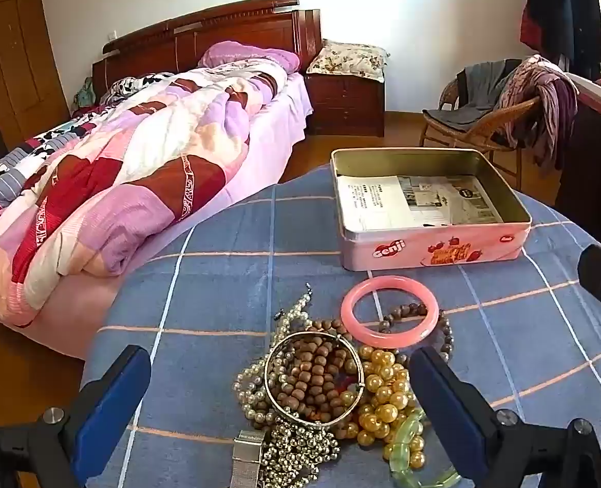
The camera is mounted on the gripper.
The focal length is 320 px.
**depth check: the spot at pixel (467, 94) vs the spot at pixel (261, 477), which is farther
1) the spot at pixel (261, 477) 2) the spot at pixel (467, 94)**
2)

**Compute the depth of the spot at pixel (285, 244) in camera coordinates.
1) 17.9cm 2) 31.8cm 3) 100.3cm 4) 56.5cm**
2)

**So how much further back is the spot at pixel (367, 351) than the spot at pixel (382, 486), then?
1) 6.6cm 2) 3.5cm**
1)

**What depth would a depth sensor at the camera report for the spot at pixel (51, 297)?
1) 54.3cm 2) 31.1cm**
1)

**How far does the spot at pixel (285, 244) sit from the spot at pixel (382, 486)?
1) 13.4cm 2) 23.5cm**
2)

